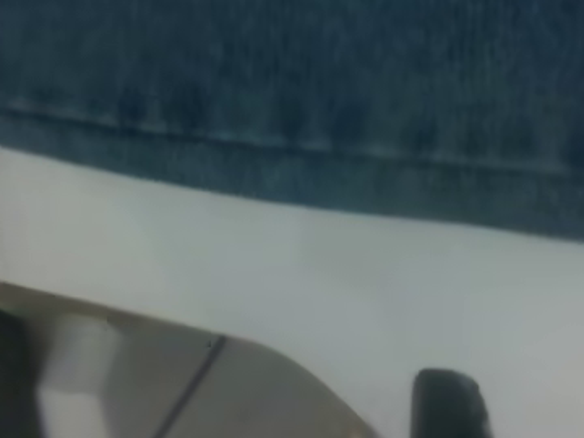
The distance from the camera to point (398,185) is 219 millimetres.
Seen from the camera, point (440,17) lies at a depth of 200 millimetres.
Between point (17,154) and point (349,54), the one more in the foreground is point (349,54).
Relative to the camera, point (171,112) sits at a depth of 261 millimetres.
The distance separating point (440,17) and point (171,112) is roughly 88 millimetres.
